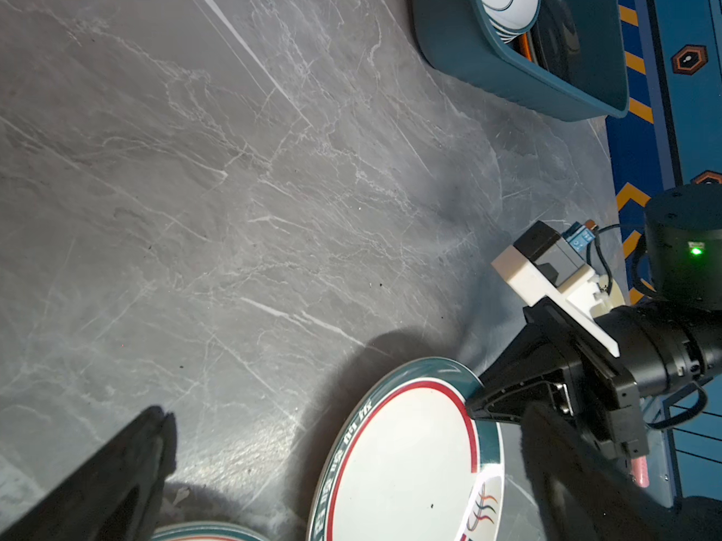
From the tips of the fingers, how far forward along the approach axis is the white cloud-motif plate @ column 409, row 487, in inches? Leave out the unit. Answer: 3.6
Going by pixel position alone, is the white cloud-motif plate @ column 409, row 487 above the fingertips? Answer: no
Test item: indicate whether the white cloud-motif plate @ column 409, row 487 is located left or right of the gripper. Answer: right
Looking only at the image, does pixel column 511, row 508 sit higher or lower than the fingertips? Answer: lower
